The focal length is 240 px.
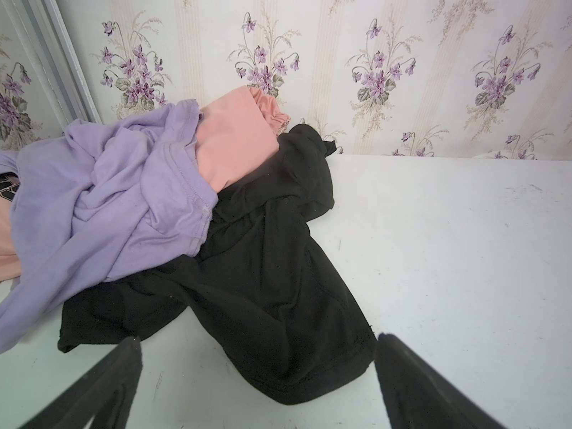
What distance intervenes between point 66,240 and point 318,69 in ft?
1.45

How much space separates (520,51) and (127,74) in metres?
0.70

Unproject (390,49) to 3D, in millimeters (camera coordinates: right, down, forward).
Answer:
(180, -270, 439)

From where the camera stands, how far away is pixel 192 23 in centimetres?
37.7

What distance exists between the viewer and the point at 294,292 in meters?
0.24

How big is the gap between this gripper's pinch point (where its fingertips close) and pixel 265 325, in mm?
110

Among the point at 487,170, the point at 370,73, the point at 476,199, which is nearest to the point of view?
the point at 476,199

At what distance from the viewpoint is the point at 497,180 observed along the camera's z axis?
469 mm

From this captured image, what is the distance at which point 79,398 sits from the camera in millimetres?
59

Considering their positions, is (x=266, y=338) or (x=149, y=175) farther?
(x=149, y=175)

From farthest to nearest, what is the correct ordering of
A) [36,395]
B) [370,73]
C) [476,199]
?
[370,73]
[476,199]
[36,395]

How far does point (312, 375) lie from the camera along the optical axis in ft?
0.62

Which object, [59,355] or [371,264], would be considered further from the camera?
[371,264]

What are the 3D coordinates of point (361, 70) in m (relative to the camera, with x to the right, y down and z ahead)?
(0.133, -0.243, 0.450)

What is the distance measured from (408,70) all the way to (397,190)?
216 millimetres

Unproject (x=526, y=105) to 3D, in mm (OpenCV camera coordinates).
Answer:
(469, -201, 526)

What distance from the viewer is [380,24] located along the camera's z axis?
41.8cm

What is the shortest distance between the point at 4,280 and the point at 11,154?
0.14m

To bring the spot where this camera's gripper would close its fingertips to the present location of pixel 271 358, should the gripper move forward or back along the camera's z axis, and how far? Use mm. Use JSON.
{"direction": "forward", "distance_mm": 95}

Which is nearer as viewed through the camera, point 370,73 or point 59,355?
point 59,355

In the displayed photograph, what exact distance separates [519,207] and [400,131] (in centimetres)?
22.2

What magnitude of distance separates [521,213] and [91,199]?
57.1 cm

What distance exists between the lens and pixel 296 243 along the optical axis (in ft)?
0.88

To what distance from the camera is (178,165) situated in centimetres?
26.7

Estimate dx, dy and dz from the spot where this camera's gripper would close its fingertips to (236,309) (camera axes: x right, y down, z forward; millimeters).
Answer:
(-32, 26, 108)

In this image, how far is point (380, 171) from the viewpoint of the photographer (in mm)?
455

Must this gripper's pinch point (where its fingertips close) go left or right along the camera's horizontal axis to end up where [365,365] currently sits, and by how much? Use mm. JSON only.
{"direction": "right", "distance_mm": 76}
